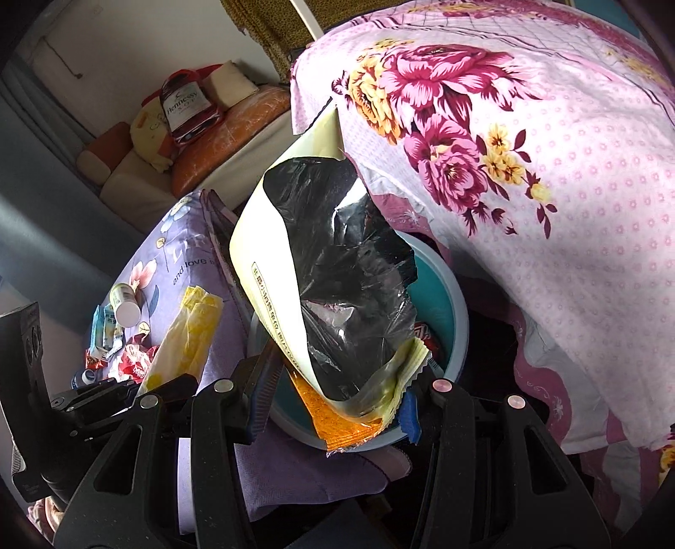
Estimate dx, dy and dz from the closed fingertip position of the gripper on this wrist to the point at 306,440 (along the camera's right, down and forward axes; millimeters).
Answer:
(-26, 118, 73)

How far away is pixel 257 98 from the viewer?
0.947 m

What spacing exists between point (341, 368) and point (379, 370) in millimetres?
13

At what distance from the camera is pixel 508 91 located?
13.6cm

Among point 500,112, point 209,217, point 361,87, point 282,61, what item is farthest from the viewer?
point 282,61

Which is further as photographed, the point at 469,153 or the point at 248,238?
the point at 469,153

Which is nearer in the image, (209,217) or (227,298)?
(227,298)

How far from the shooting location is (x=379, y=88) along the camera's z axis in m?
0.257

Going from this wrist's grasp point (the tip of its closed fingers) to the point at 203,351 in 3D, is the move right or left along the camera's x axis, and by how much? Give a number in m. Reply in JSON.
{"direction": "left", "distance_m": 0.100}

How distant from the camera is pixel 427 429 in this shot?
6.8 cm

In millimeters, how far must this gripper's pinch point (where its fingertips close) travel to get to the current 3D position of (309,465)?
156

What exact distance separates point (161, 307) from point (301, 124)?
1.659 feet

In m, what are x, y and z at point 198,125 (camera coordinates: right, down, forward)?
(-0.631, -0.687, 0.955)

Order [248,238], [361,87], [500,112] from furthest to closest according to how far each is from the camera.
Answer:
[361,87] → [500,112] → [248,238]

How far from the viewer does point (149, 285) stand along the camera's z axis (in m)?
0.380

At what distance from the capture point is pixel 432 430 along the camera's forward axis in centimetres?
6.7

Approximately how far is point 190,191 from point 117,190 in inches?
13.00

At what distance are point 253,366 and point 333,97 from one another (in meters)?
0.431

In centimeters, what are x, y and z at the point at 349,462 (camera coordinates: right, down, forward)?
(1.6, 18.7, 20.5)

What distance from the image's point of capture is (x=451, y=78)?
0.578 feet

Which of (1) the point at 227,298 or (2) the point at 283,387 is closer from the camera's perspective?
(2) the point at 283,387

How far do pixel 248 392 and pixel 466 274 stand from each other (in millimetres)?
377

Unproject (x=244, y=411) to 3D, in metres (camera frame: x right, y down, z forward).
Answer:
(-0.028, 0.044, 0.071)

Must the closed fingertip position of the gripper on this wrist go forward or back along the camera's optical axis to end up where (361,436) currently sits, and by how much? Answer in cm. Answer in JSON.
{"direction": "back", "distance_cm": 2.9}

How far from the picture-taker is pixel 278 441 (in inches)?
8.12

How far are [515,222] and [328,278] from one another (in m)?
0.209

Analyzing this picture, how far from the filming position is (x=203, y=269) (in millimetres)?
334
